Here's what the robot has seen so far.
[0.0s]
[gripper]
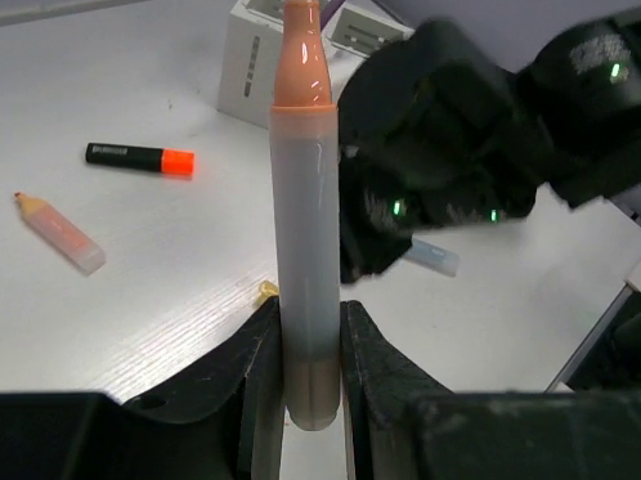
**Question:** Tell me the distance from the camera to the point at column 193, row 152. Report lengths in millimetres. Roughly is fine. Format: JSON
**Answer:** {"estimate_mm": 553}

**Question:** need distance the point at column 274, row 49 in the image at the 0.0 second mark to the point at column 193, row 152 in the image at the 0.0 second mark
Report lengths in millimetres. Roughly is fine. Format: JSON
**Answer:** {"estimate_mm": 139}

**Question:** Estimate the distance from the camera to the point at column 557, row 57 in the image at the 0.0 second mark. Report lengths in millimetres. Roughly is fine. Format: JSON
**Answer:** {"estimate_mm": 247}

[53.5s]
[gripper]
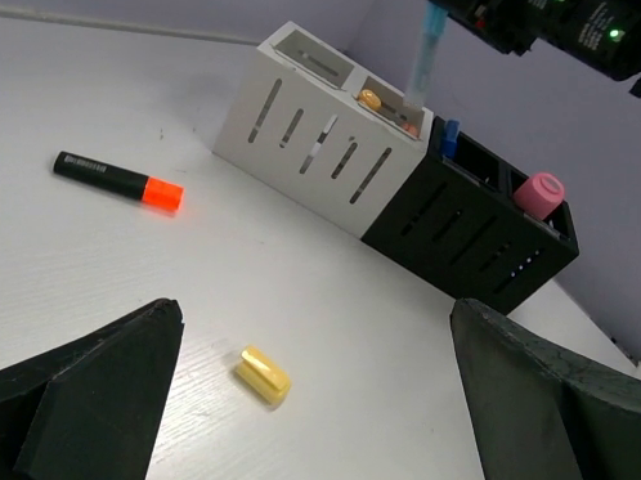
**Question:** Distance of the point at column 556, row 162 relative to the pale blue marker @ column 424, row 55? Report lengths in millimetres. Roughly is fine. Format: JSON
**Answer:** {"estimate_mm": 379}

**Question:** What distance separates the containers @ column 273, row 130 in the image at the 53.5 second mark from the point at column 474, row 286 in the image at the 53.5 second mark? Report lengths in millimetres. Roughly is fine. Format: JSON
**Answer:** {"estimate_mm": 276}

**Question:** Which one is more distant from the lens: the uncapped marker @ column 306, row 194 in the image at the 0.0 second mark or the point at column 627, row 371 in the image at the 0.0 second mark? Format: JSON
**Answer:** {"estimate": "point at column 627, row 371 in the image at the 0.0 second mark"}

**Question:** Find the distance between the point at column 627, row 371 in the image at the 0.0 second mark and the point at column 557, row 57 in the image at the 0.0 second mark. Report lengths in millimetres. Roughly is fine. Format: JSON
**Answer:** {"estimate_mm": 412}

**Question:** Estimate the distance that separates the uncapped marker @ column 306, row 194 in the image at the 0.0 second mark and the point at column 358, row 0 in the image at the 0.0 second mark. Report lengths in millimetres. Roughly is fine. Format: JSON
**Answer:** {"estimate_mm": 850}

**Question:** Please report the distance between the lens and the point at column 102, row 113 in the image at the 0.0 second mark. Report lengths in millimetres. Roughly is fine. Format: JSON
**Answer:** {"estimate_mm": 550}

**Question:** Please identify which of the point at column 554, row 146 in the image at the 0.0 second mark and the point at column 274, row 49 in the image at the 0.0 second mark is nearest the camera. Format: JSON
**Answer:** {"estimate": "point at column 554, row 146 in the image at the 0.0 second mark"}

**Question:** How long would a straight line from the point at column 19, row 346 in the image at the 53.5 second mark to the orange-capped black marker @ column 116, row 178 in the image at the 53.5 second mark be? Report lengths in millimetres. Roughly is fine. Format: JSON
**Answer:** {"estimate_mm": 168}

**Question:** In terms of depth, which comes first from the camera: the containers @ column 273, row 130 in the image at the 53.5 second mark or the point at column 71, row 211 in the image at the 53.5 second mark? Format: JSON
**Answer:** {"estimate": "point at column 71, row 211 in the image at the 53.5 second mark"}

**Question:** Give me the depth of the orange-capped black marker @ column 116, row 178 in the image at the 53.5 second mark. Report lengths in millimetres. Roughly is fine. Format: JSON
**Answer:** {"estimate_mm": 431}

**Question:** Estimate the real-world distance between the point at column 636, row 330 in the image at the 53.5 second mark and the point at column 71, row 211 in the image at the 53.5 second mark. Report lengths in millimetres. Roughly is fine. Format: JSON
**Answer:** {"estimate_mm": 756}

